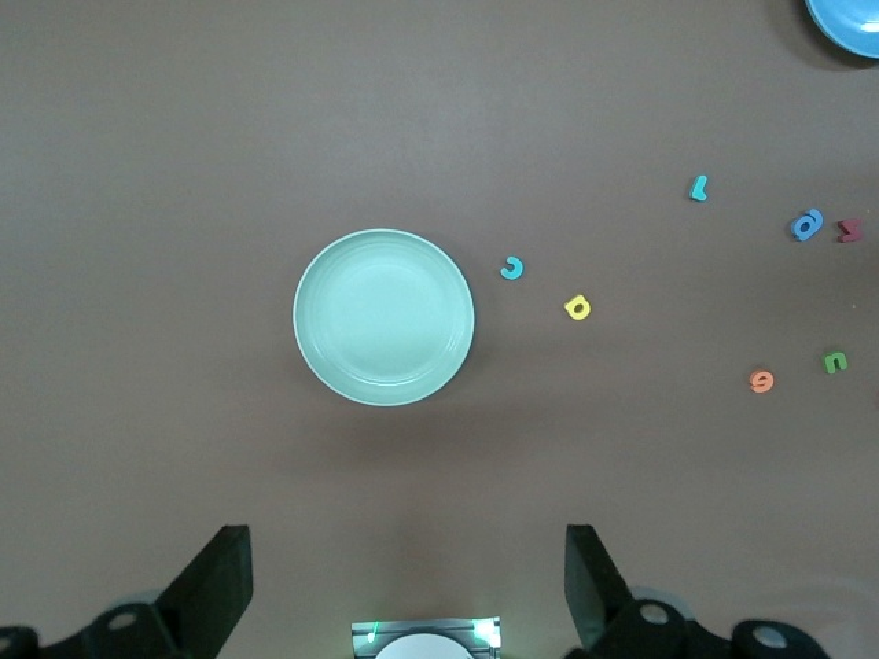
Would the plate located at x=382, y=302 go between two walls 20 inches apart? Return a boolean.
True

